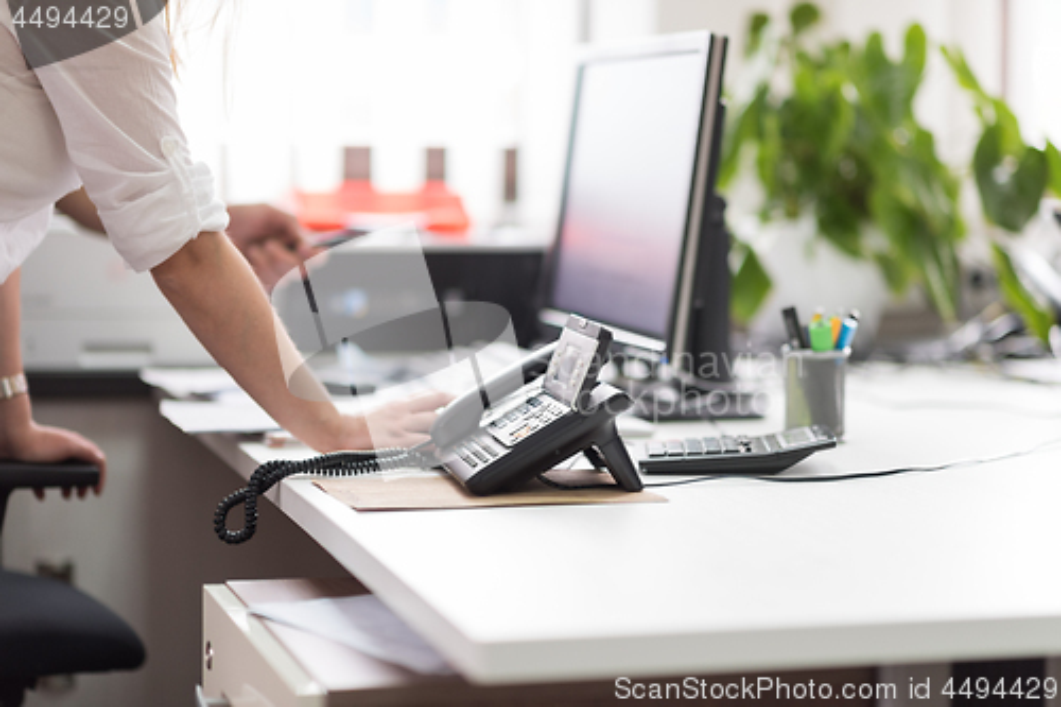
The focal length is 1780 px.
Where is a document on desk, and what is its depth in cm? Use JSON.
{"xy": [359, 629], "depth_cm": 152.4}
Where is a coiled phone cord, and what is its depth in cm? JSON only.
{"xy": [304, 466], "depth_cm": 176.3}
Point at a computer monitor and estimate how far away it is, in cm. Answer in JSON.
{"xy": [648, 202], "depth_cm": 217.2}
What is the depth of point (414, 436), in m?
1.85
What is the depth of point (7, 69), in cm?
171.5
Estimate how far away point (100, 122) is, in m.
1.71
